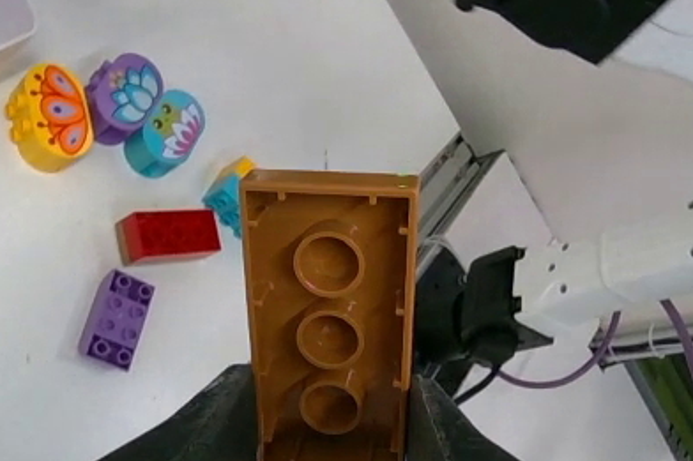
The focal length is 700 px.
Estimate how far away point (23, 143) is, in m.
0.441
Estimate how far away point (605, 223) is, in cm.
84.6
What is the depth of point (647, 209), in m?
0.807
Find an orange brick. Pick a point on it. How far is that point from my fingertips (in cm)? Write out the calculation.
Where the fingertips would meet: at (330, 387), depth ~ 14.9 cm
Orange brick: at (329, 313), depth ~ 13.1 cm
Forward = object depth - fingertip depth = 13.1 - 14.9 = -1.8 cm
Right of the fingertips ~ 0.1 cm
Down from the fingertips ~ -1.6 cm
Straight-line distance = sqrt(forward**2 + right**2 + down**2) = sqrt((-1.8)**2 + 0.1**2 + (-1.6)**2) = 2.4 cm
